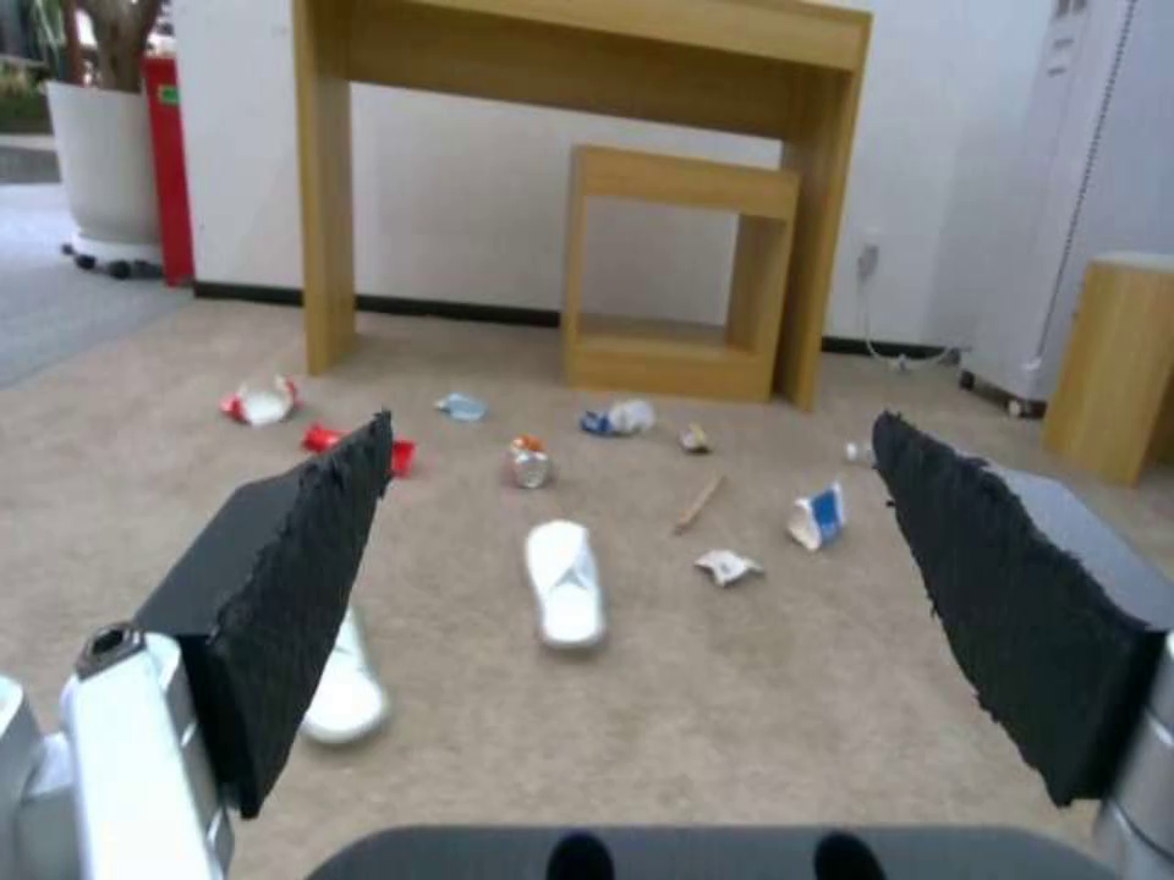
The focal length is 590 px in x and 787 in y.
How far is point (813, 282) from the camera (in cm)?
159.0
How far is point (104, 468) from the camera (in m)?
1.001
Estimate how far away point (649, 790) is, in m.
0.599
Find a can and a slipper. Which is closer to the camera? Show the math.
Can: pixel (527, 454), depth ≈ 109.7 cm
Slipper: pixel (560, 564), depth ≈ 84.4 cm
Comparison: 84.4 < 109.7
Closer to the camera: slipper
